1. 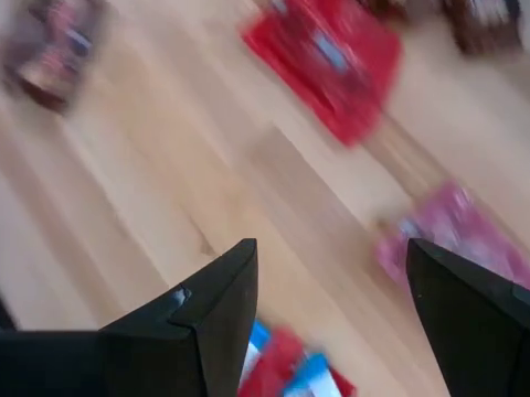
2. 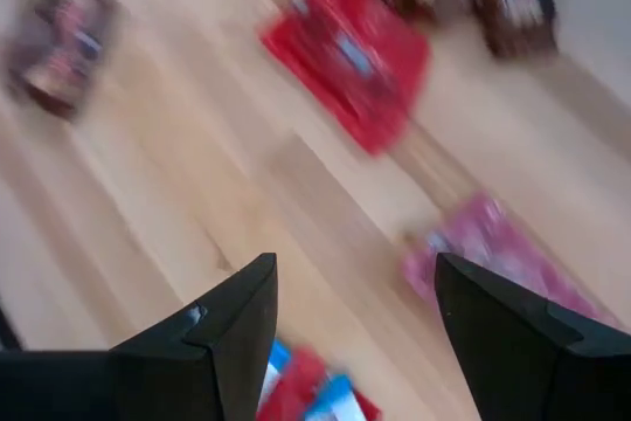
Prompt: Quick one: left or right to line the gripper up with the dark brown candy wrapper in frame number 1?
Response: left

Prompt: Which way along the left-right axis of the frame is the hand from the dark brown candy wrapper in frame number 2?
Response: right

